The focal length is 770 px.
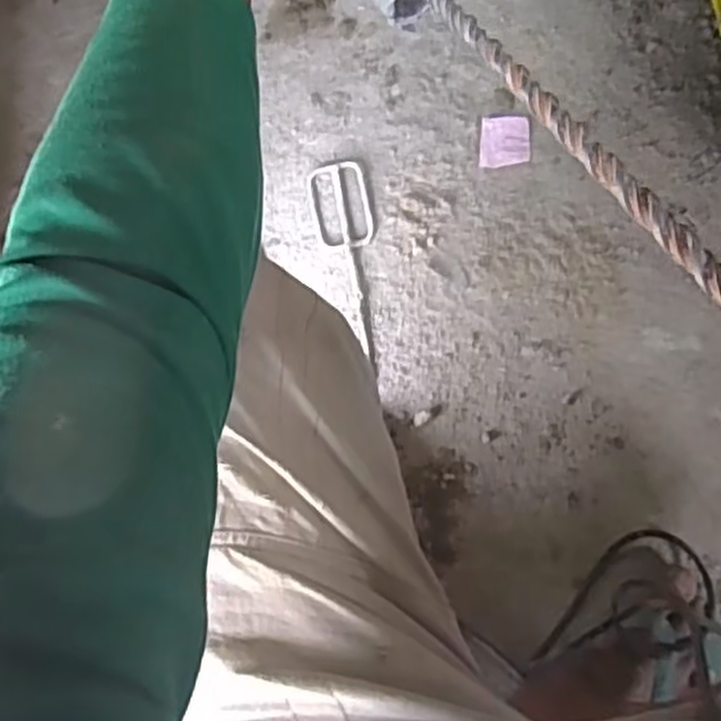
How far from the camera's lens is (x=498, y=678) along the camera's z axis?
0.728 meters

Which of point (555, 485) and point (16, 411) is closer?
point (16, 411)

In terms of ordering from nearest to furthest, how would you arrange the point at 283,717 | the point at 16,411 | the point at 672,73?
1. the point at 16,411
2. the point at 283,717
3. the point at 672,73

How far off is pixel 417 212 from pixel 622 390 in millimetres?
278

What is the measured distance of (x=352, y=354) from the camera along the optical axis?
0.437 metres

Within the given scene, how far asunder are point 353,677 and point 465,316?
0.462m

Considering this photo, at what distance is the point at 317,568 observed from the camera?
398 mm

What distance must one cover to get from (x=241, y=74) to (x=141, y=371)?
182 mm

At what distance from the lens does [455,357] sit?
790mm

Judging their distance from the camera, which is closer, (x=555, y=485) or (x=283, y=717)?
(x=283, y=717)

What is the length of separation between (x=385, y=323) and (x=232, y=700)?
1.549ft

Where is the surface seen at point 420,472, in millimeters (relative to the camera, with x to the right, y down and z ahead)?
(58, 100, 765)

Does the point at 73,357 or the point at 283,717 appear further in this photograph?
the point at 283,717

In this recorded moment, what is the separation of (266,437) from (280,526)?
4.3 centimetres

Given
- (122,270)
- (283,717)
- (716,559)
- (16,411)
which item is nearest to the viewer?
(16,411)

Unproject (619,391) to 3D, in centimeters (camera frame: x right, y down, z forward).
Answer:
(25.6, 2.6, 76.8)

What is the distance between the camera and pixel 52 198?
0.963 ft

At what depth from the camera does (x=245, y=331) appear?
0.374 m

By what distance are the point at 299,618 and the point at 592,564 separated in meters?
0.426

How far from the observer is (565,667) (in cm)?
66.7

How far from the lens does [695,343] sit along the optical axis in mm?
776

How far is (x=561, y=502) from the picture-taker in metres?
0.754

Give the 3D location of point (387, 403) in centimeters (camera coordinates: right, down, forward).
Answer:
(2.8, 3.7, 78.5)
